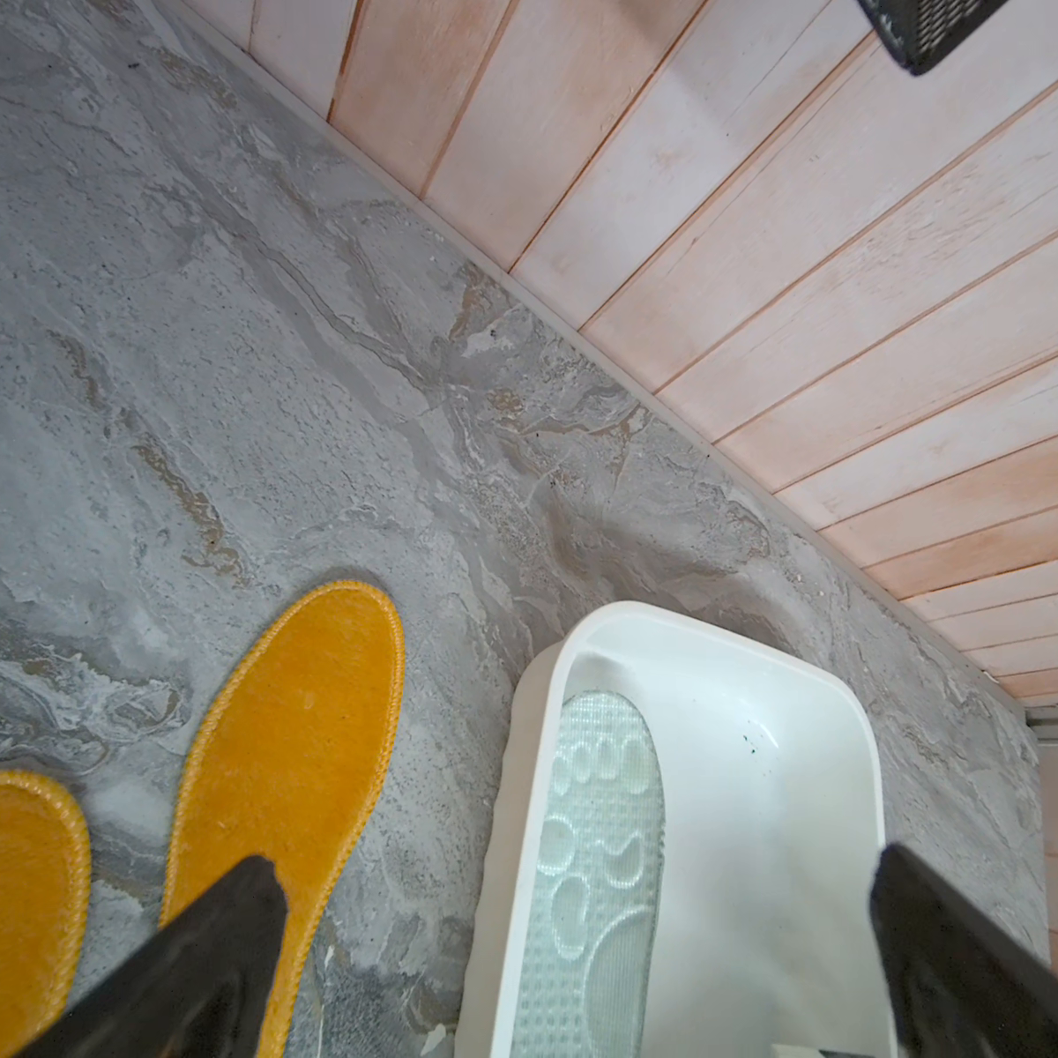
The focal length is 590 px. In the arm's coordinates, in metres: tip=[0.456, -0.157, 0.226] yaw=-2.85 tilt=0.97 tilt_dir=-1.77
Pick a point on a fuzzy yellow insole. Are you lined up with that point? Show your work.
Fuzzy yellow insole: pixel (285, 773)
Going straight down, the gripper lands at: (311, 809)
Error right in the picture ≈ -0.013 m
Error up in the picture ≈ 0.013 m
Picture right, in the arm's axes = (cos(yaw), sin(yaw)) = (cos(-2.85), sin(-2.85)) = (-0.958, -0.287)
Picture up, in the arm's axes = (-sin(yaw), cos(yaw)) = (0.287, -0.958)
Move = error right × picture right + error up × picture up = -0.013 × (-0.958, -0.287) + 0.013 × (0.287, -0.958) = (0.016, -0.009) m
New position = tip + move = (0.456, -0.157) + (0.016, -0.009) = (0.472, -0.166) m
Length of the move = √(0.016² + (-0.009)²) = 0.018 m
Lined up (within 0.02 m)? 0.018 < 0.02, so yes
